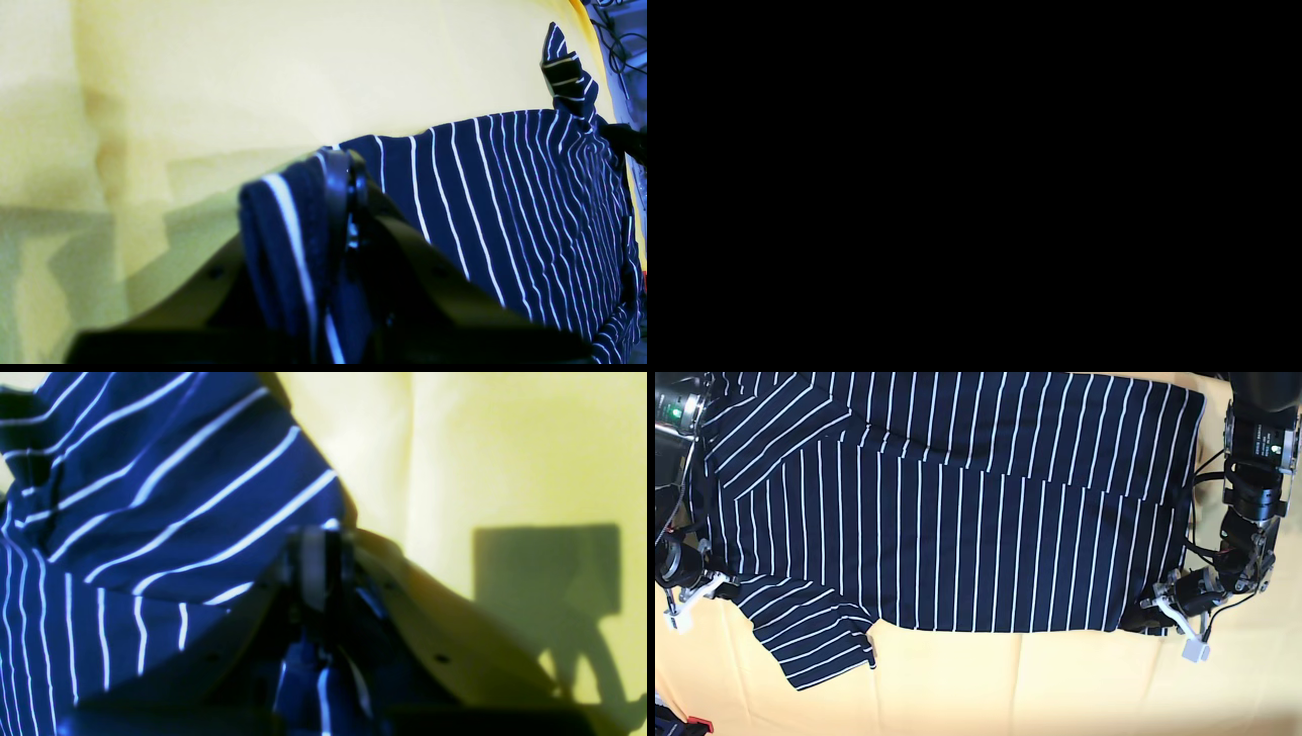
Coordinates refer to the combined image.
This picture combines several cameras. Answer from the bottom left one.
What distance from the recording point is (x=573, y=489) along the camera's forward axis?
0.09 metres

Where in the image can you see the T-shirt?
(152,499)

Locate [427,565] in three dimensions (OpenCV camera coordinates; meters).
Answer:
(0.041, 0.004, 0.109)

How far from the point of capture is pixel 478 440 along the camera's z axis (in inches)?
3.93

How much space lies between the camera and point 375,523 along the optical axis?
0.379 ft

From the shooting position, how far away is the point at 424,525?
4.27 inches

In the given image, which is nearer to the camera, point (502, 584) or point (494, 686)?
point (494, 686)

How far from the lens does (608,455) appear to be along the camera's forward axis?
0.09 metres

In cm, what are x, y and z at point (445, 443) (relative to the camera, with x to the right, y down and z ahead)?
(4.6, -4.2, 10.4)

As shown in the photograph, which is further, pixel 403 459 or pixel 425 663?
pixel 403 459

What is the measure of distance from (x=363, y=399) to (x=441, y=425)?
0.03m

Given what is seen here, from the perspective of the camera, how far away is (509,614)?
0.10 m

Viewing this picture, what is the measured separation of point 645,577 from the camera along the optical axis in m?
0.09

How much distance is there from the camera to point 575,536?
92 mm
